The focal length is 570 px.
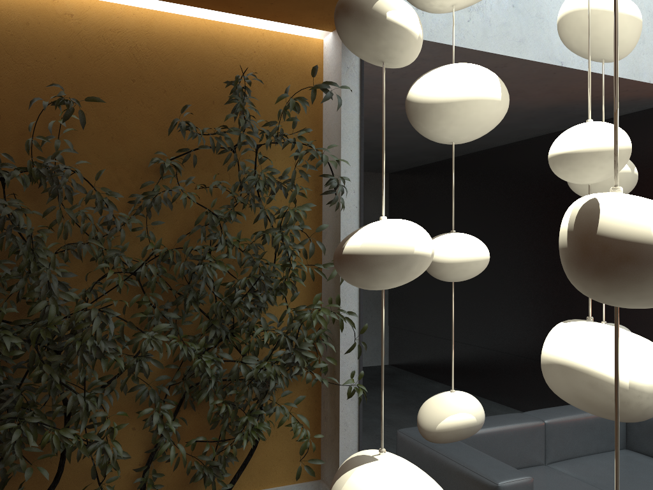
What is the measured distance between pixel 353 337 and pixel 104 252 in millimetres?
1373

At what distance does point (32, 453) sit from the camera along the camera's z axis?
271 cm

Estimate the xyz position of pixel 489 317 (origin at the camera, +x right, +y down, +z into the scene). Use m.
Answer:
(1.94, 0.86, 6.73)

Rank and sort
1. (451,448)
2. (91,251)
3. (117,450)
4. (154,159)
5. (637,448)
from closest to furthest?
(91,251) → (117,450) → (154,159) → (451,448) → (637,448)

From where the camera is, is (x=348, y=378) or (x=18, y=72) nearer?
(x=18, y=72)

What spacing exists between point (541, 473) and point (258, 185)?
8.02 ft

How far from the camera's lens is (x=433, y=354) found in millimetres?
7783

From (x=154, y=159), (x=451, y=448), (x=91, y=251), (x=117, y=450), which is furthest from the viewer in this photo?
(x=451, y=448)

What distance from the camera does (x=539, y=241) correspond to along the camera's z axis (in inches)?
237

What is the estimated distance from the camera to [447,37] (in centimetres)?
343

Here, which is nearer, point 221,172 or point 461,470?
point 461,470

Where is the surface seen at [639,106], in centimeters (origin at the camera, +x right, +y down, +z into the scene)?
(267, -118, 482)

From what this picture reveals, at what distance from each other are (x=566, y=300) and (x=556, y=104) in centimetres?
201

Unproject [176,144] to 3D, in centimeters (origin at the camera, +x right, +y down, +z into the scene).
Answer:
(-80, -53, 300)

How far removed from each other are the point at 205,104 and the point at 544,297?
4.33 meters

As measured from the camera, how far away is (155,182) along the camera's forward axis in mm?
2957

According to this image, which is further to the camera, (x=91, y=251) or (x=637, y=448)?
(x=637, y=448)

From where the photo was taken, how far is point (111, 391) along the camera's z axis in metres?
2.67

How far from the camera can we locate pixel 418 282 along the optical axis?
8.13 m

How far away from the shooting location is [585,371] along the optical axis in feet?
1.62

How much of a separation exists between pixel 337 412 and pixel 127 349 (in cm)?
117

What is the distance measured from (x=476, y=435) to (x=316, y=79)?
2.34 metres

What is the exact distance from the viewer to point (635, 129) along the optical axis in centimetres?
501
